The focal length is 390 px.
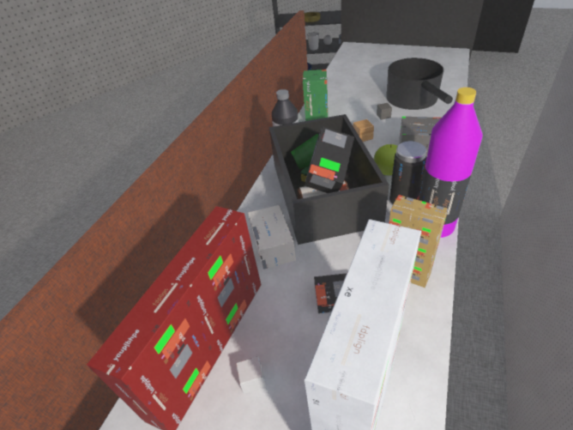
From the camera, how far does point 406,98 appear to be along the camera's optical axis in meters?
1.208

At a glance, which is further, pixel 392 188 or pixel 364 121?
pixel 364 121

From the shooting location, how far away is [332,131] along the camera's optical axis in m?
0.856

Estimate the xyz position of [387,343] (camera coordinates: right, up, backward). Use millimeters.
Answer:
(88, -112, -332)

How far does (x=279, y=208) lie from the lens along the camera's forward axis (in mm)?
856

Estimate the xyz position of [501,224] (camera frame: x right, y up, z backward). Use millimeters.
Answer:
(1097, -48, -1938)

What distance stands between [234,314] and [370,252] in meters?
0.368

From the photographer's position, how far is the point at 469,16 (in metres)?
1.454

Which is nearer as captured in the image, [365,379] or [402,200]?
[365,379]

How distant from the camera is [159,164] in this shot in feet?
3.068

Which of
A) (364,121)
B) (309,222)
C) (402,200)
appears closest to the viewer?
(402,200)

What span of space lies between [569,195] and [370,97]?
0.682 metres

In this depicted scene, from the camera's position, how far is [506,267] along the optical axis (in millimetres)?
1686

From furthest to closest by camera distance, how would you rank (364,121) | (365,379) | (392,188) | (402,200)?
(364,121), (392,188), (402,200), (365,379)

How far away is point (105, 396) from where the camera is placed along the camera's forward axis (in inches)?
34.52

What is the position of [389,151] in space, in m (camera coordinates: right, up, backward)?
(0.254, 0.155, -0.953)

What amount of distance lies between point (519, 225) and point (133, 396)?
1.631 m

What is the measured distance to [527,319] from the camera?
1.294 m

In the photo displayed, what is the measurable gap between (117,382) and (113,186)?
2247 mm

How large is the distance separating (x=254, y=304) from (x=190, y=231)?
427 millimetres

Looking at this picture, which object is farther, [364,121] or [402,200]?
[364,121]

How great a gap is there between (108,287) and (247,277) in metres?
0.327

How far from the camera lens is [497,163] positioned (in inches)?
91.46
